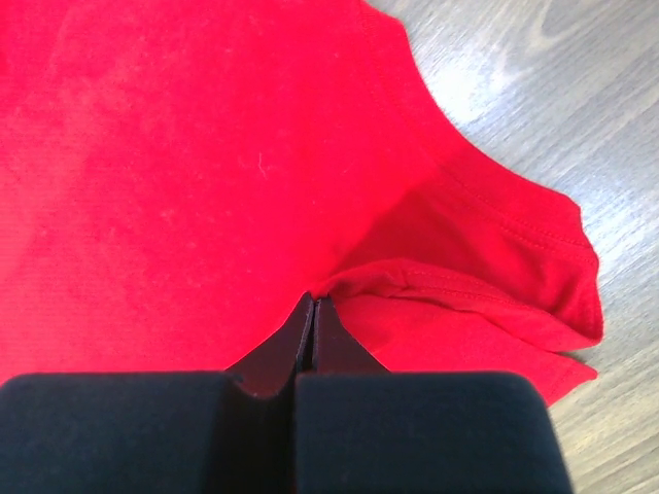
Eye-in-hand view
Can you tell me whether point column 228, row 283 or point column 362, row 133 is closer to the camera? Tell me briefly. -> point column 362, row 133
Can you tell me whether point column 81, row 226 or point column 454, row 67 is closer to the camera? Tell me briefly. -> point column 454, row 67
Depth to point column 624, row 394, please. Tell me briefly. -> Estimated at 21.6 cm.
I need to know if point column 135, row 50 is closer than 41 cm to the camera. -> Yes
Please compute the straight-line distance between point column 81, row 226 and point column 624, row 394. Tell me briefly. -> About 34.1 cm.
